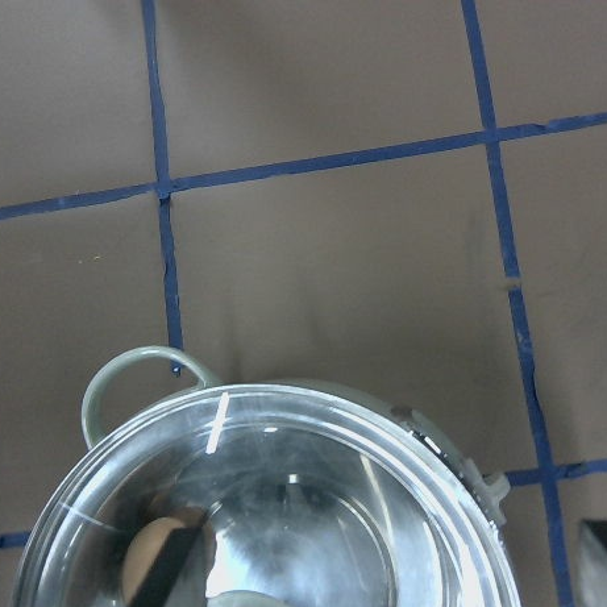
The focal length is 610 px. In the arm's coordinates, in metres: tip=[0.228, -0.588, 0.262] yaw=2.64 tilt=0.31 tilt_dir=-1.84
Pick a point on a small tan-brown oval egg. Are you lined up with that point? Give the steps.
Small tan-brown oval egg: at (144, 549)
Where the gripper would land: (389, 481)
Offset right in the picture ≈ -0.139 m
Offset up in the picture ≈ -0.035 m
Picture right, in the arm's axes = (cos(yaw), sin(yaw)) = (cos(2.64), sin(2.64)) = (-0.877, 0.481)
Picture up, in the arm's axes = (-sin(yaw), cos(yaw)) = (-0.481, -0.877)
Move = offset right × picture right + offset up × picture up = -0.139 × (-0.877, 0.481) + (-0.035) × (-0.481, -0.877) = (0.139, -0.036) m
Goal = tip + move = (0.228, -0.588) + (0.139, -0.036) = (0.367, -0.624) m
Distance to move = √(0.139² + (-0.036)²) = 0.144 m
Lined up (within 0.02 m)? 0.144 ≥ 0.02, so no
